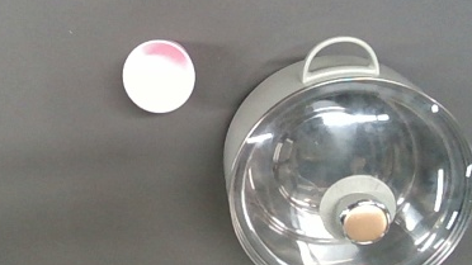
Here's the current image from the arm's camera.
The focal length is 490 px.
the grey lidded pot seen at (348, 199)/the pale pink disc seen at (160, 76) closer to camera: The grey lidded pot
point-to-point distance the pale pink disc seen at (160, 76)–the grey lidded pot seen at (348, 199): 22.9 centimetres
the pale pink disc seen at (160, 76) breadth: 7.9 centimetres
